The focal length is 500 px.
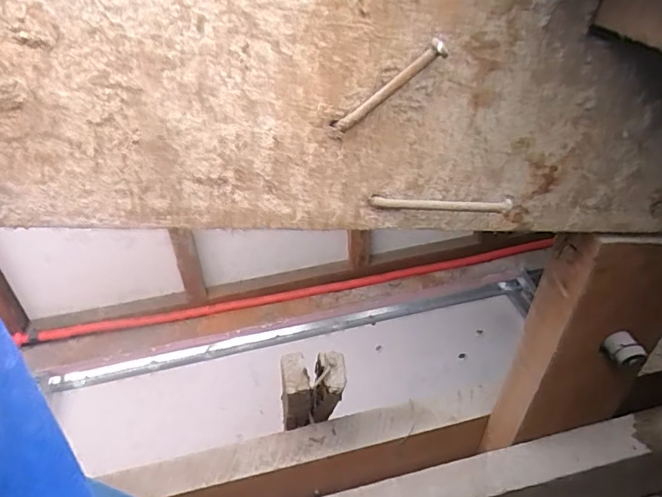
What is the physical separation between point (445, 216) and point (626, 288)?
19.8 cm

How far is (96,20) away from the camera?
19.7 cm

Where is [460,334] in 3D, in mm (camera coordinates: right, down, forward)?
(327, 217, 1276)

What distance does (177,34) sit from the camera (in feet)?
0.676

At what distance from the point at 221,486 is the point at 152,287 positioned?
84.9cm

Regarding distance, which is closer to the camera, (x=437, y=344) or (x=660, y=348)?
(x=660, y=348)

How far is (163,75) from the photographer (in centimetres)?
21.4

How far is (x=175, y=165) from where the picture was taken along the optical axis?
0.782 feet

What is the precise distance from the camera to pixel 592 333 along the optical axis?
427 mm

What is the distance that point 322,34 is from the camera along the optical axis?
21.8 cm

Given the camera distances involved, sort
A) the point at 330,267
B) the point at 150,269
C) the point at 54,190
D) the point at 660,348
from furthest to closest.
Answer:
1. the point at 330,267
2. the point at 150,269
3. the point at 660,348
4. the point at 54,190

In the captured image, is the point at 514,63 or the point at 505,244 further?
the point at 505,244

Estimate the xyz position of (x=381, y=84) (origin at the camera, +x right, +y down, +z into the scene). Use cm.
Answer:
(2.4, -7.8, 24.0)

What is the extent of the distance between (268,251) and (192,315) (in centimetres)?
25.3

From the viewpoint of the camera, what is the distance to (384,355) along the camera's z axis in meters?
1.260

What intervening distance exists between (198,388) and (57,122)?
1043 mm

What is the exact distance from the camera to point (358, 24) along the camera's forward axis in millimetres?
220

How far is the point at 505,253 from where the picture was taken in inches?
56.20

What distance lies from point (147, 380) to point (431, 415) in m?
0.815

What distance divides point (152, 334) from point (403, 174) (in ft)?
3.696

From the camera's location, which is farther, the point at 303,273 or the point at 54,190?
the point at 303,273

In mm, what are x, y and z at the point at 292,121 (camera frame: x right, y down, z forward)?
(-19, -60, 240)

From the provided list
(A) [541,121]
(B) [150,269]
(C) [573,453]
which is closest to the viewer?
(A) [541,121]
